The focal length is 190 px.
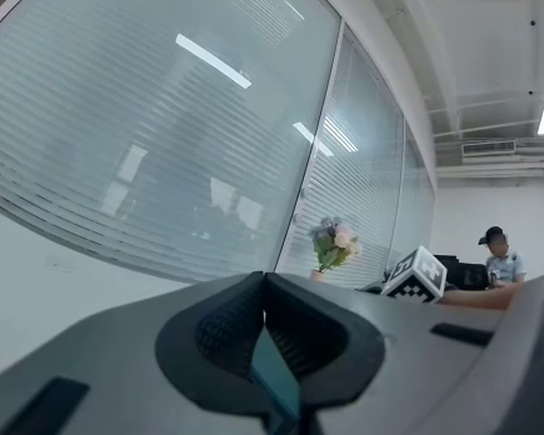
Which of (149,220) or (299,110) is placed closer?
(149,220)

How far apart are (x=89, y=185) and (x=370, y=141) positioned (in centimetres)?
124.8

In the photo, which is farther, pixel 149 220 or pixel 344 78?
pixel 344 78

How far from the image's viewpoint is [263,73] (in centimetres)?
51.2

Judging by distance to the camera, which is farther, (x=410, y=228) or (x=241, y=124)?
(x=410, y=228)

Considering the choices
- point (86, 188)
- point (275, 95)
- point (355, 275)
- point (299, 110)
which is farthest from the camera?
point (355, 275)

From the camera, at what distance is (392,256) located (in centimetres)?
134.2

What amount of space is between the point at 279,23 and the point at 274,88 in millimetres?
332

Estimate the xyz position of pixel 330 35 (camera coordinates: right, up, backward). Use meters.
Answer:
(0.334, 0.945, -0.694)

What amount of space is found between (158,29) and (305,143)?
1.995 ft

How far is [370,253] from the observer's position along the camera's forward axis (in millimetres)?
1094

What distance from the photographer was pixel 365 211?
994 millimetres

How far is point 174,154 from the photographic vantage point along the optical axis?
414 mm

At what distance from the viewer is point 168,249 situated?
445mm

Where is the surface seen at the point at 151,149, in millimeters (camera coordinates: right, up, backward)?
(-288, 154, -380)

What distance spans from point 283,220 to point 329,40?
0.95 metres

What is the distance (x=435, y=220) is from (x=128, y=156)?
3.37 meters

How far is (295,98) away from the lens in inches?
23.90

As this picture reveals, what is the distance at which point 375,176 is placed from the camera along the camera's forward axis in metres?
1.04

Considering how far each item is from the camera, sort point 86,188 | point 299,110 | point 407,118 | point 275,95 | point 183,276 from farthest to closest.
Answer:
point 407,118 > point 299,110 > point 275,95 > point 183,276 > point 86,188

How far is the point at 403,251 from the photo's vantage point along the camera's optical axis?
4.976ft

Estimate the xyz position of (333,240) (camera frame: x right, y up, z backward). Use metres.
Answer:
(0.189, -0.075, -0.582)

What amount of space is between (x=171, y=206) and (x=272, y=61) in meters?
0.59
